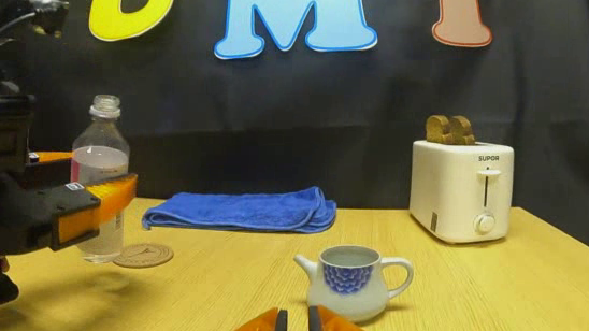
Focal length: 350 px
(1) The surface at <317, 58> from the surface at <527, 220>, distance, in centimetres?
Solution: 56.4
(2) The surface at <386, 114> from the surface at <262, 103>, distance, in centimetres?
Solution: 25.5
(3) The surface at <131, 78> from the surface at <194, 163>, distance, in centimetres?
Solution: 27.9
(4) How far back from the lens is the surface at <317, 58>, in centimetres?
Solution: 67.6
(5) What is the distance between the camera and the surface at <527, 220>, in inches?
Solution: 21.7
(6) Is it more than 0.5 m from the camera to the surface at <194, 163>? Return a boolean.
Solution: true
